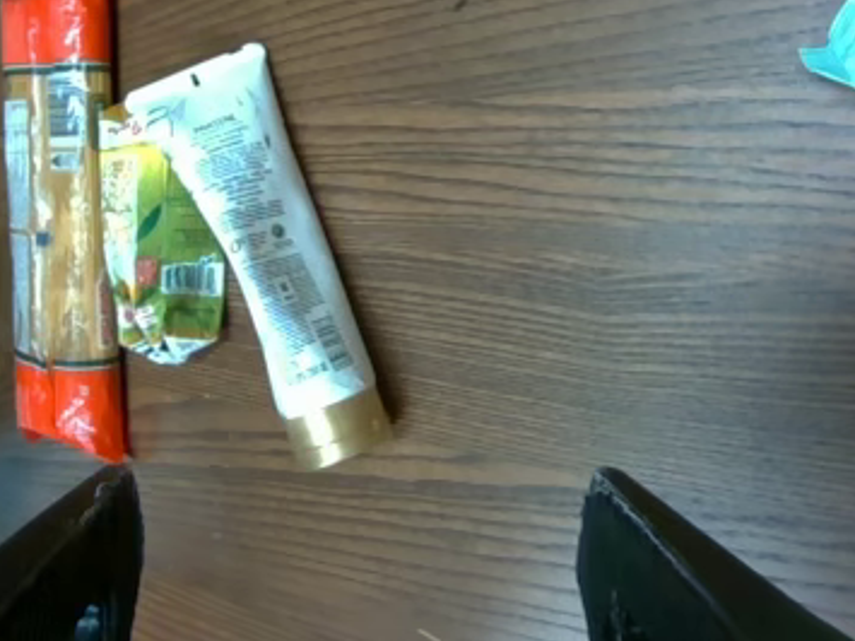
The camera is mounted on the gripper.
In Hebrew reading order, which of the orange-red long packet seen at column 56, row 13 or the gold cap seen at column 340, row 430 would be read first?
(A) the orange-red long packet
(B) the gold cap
B

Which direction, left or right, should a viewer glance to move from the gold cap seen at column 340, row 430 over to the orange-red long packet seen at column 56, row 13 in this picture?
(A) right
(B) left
B

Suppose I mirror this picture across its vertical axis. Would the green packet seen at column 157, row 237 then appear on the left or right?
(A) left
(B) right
B

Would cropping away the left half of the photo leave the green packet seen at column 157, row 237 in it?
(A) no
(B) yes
A

